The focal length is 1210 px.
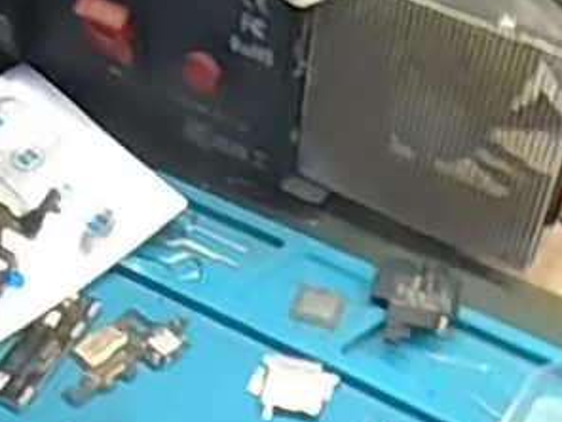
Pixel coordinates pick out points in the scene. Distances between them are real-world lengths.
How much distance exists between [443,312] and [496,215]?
3.6 cm

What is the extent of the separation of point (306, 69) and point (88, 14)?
70 mm

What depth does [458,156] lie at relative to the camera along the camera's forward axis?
14.24 inches

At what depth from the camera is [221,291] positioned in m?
0.364

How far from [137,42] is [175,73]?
1.6 centimetres

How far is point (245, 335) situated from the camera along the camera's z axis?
35.1cm

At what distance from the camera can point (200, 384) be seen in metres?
0.339

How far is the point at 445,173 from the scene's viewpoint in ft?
1.196

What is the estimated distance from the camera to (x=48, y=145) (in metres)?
0.393

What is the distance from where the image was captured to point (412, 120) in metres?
0.358

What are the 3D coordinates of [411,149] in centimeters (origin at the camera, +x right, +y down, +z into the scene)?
(3.8, -1.8, 36.3)

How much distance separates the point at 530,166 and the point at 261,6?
0.091m

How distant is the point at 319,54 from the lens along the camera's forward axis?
14.01 inches

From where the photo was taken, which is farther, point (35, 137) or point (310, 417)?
point (35, 137)

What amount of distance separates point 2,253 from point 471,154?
144 mm

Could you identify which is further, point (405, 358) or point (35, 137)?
point (35, 137)

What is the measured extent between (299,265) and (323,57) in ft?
0.206

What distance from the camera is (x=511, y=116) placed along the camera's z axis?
357mm

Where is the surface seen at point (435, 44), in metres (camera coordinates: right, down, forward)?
(0.043, -0.047, 0.345)

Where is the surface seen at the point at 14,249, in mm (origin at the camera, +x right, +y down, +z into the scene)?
(-82, 12, 366)
